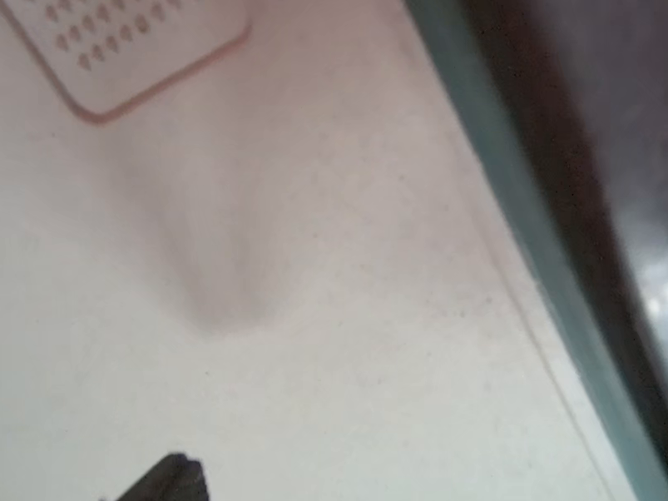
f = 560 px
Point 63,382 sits 6.2 inches from the camera.
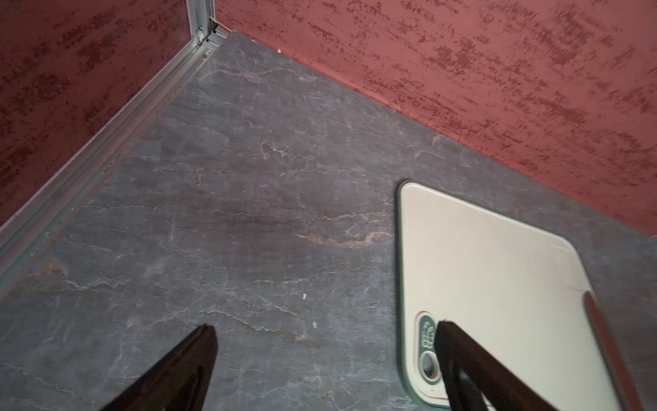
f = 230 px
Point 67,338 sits 7.1 inches from the camera.
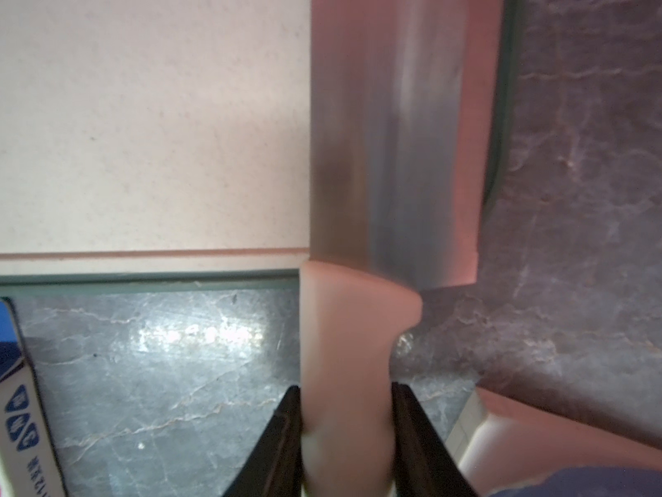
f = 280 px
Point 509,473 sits 4.2 inches from the camera.
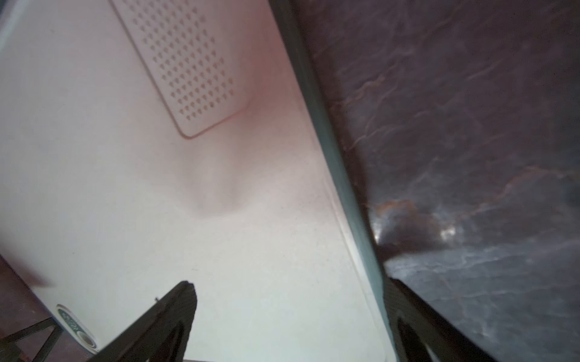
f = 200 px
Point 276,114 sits 3.4 inches from the camera.
